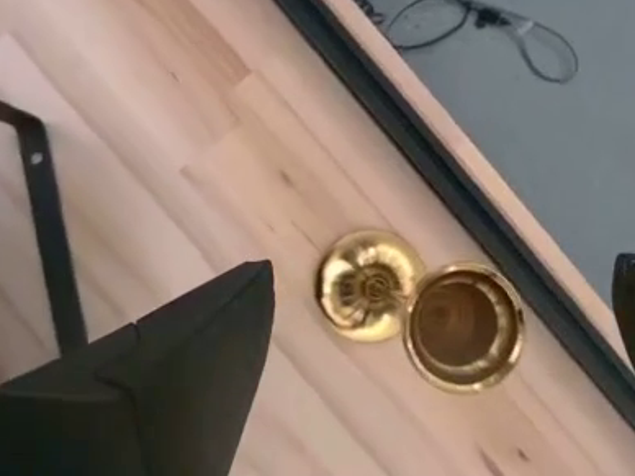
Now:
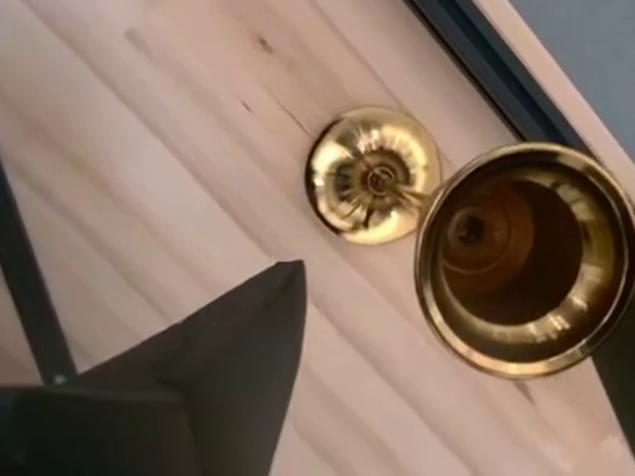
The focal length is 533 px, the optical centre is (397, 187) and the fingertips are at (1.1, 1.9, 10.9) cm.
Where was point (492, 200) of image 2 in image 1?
[448, 294]
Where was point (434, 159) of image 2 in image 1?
[419, 271]
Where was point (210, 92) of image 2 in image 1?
[242, 216]
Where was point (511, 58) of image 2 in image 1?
[478, 193]
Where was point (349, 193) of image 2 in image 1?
[350, 298]
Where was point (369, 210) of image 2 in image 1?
[366, 312]
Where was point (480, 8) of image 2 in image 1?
[454, 155]
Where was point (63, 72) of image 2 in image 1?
[129, 199]
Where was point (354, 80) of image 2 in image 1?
[356, 209]
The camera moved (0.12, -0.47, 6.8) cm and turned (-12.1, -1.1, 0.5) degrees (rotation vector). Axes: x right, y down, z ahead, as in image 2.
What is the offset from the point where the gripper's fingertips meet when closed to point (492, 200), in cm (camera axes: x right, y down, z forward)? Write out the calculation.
Same point in image 1: (448, 294)
Lens distortion: small
With the camera's turn undone = (448, 294) rotated by (12.1, 1.1, -0.5) degrees = (458, 180)
Parallax in x = 458 - 492 = -34 px
Pixels from centre = 458 - 397 = 61 px
Depth = (focal length * move right - pixels from centre * move ahead) / parallax = (533 * 0.12 - 61 * 6.8) / (-34) = (63.96 - 414.8) / (-34) = -350.84 / (-34) = 10.3 cm
Right of the camera = (x - centre x) * depth / focal length = (492 - 397) * 10.3 / 533 = 1.8 cm
Down from the camera = (y - centre y) * depth / focal length = (200 - 187) * 10.3 / 533 = 0.3 cm
From the fingertips = (right, down, depth) - fingertips = (1.8, 0.3, 10.3) - (1.1, 1.9, 10.9) = (0.7, -1.6, -0.6) cm
Would closing now pinch that exact spot? maybe
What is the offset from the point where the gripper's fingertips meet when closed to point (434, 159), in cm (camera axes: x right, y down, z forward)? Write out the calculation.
Same point in image 1: (419, 271)
Lens distortion: small
With the camera's turn undone = (419, 271) rotated by (12.1, 1.1, -0.5) degrees = (429, 158)
Parallax in x = 429 - 434 = -5 px, too small to triangulate
Depth by eye ≈ 25.9 cm
Right of the camera = (x - centre x) * depth / focal length = (434 - 397) * 25.9 / 533 = 1.8 cm
Down from the camera = (y - centre y) * depth / focal length = (159 - 187) * 25.9 / 533 = -1.4 cm
From the fingertips = (right, down, depth) - fingertips = (1.8, -1.4, 25.9) - (1.1, 1.9, 10.9) = (0.7, -3.3, 15.0) cm
Would closing now pinch that exact spot? no
